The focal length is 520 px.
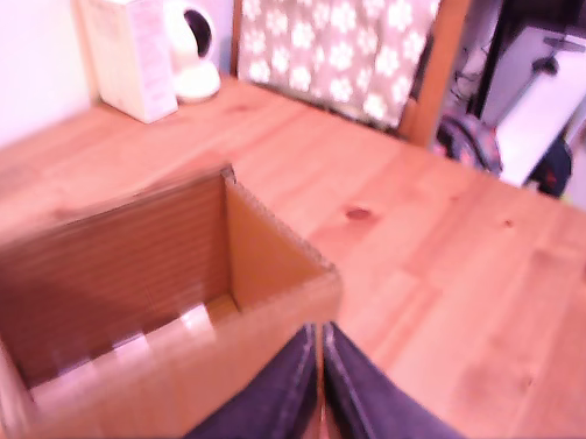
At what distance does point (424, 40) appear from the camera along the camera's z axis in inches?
24.17

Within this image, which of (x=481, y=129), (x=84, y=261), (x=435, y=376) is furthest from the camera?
(x=481, y=129)

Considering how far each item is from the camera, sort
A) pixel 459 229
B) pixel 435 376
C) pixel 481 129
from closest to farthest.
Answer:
pixel 435 376 < pixel 459 229 < pixel 481 129

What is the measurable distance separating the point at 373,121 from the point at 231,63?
23.1 centimetres

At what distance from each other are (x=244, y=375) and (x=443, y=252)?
1.009 feet

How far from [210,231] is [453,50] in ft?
1.404

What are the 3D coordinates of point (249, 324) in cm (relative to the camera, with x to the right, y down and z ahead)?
(-1.9, 4.6, 23.0)

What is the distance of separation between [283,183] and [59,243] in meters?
0.329

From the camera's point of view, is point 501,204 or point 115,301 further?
point 501,204

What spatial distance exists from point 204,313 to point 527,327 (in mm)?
268

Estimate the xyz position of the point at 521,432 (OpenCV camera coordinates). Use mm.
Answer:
(160, 150, 368)

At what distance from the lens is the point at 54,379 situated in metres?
0.327

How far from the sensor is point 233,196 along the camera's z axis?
0.303 metres

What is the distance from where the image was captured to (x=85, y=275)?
0.956ft

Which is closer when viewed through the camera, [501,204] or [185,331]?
[185,331]

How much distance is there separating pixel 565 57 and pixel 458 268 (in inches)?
49.56

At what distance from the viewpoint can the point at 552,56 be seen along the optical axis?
143.6 cm

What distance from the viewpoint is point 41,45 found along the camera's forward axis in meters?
0.579

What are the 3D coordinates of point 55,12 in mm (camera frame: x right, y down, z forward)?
(-256, -224, 574)

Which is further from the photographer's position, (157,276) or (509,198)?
(509,198)

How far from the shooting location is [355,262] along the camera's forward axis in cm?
48.7

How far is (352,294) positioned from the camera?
45.9 centimetres

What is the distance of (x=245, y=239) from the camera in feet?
1.030
